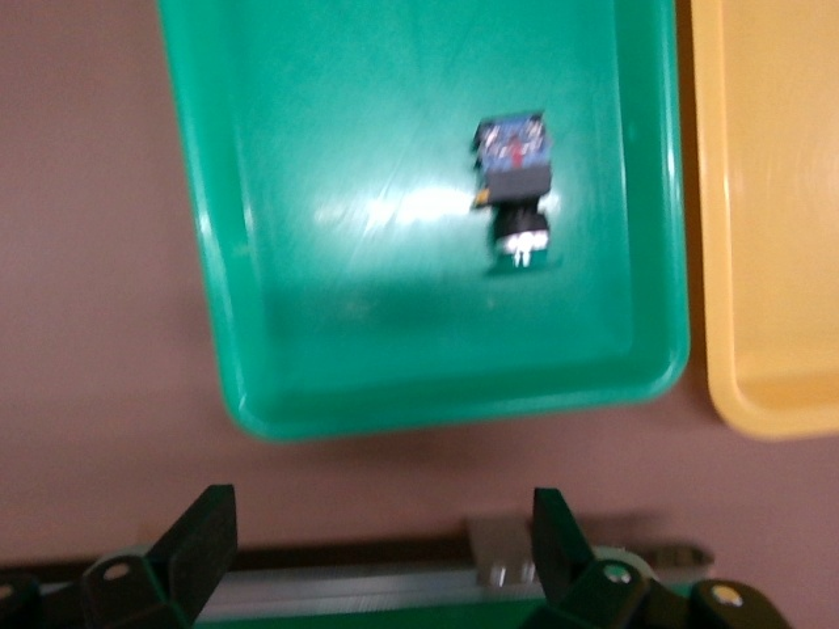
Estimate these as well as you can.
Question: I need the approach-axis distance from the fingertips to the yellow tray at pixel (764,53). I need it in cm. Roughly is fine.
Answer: I'd say 13 cm.

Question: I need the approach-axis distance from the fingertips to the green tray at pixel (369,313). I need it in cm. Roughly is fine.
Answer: I'd say 13 cm.

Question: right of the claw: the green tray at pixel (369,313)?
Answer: no

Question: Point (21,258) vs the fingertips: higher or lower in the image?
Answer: Point (21,258) is higher in the image.

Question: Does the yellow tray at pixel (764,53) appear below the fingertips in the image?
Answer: No.

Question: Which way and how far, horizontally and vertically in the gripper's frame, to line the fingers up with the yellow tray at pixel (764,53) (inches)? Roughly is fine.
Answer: Go 8 in right and 7 in up.

